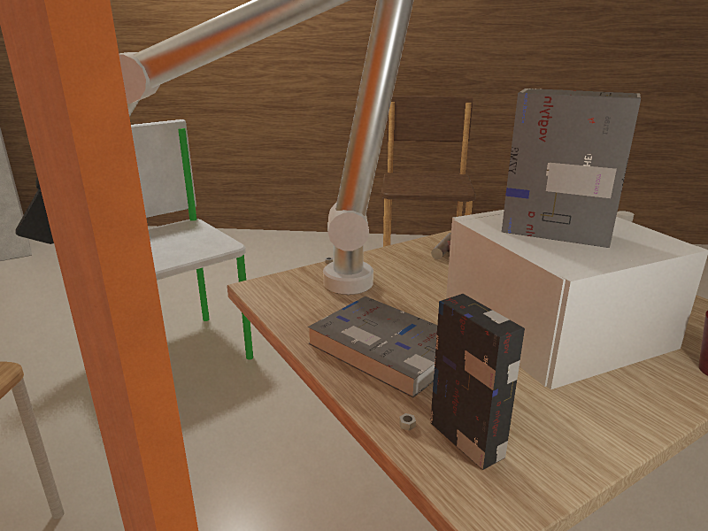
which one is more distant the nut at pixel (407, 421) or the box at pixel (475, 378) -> I'd go with the nut.
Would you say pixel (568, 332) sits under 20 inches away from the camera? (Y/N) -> N
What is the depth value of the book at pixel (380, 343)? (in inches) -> Roughly 32.0 inches.
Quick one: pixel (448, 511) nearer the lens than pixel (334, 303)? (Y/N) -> Y
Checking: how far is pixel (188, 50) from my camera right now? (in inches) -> About 33.7 inches from the camera.
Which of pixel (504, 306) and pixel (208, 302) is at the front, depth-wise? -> Pixel (504, 306) is closest.
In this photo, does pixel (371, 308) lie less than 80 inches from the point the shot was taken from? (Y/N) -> Y
